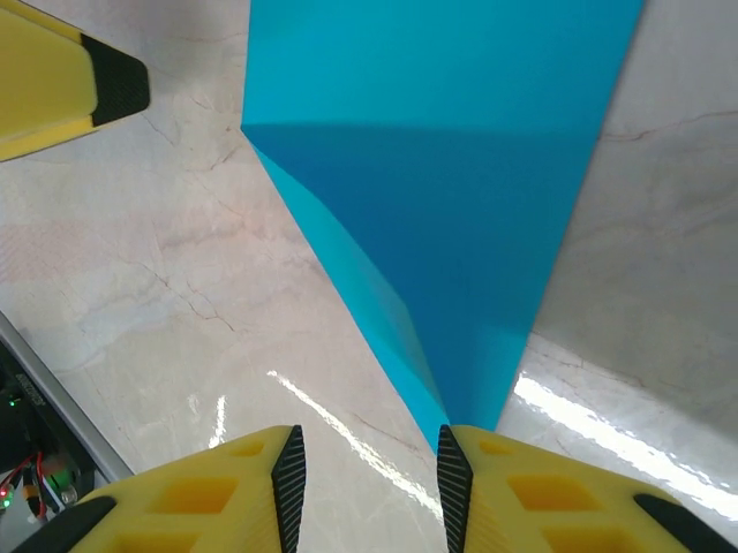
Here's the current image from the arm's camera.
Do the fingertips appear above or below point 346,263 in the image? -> Below
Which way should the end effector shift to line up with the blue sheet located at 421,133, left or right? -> Right
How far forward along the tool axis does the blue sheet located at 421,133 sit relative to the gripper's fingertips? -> About 6.0 cm
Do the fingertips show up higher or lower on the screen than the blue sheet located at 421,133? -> Lower
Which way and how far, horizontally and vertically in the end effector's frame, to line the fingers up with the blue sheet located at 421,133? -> 1.4 cm right, 5.4 cm up
